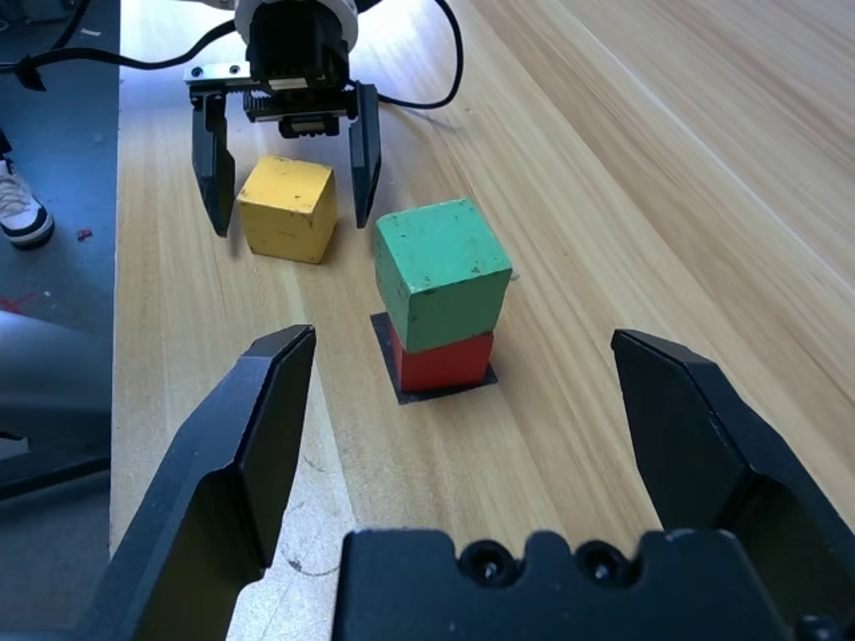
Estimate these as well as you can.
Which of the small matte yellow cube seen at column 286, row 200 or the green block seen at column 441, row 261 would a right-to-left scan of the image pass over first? The green block
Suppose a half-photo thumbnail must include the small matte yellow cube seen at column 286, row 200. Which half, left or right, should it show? Left
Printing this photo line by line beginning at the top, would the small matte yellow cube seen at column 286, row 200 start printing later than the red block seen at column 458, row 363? No
